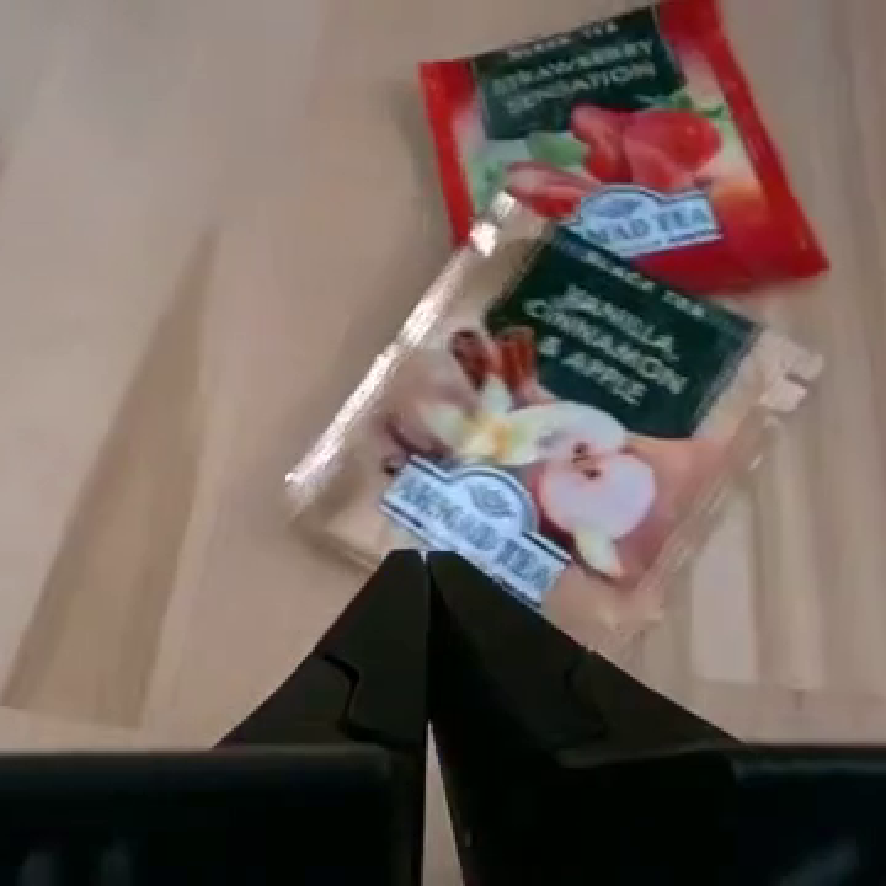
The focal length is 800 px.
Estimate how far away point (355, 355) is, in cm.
16.6
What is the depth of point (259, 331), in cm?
17.5
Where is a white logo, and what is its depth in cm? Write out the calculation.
Position in the image: (643, 222)
Endpoints: (569, 221), (714, 221)
Size in the image = 714 - 569 = 145 px
Physical size ~ 2.7 cm
Depth = focal length * physical size / size in the image = 800 * 2.7 / 145 = 14.9 cm
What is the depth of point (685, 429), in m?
0.139
